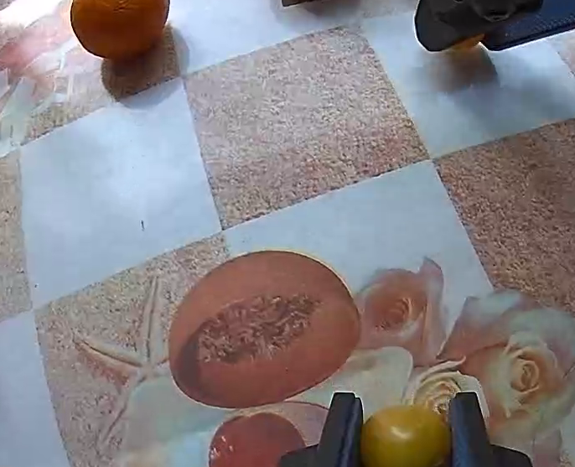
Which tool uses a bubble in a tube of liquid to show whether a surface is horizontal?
A spirit level
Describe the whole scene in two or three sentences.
A camera looks down on a surface with a pattern of pale and speckled brown squares, decorated with printed roses, a starfish and rounded shapes. At the bottom, dark gripper fingers sit on either side of a round yellow object. A round orange fruit rests near the top left, and a dark object with a bluish part reaches in from the top right.
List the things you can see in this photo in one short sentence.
There is an orange fruit, a round yellow object between dark gripper fingers, a dark object at the top right, and a checked surface printed with roses, a starfish and rounded shapes.
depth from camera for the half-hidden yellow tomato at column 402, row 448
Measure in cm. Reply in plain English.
Relative to the camera, the half-hidden yellow tomato at column 402, row 448 sits at a depth of 10.1 cm.
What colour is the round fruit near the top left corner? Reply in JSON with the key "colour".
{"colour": "orange"}
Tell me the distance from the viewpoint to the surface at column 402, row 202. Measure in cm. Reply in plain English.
The surface at column 402, row 202 sits 14.7 cm from the camera.
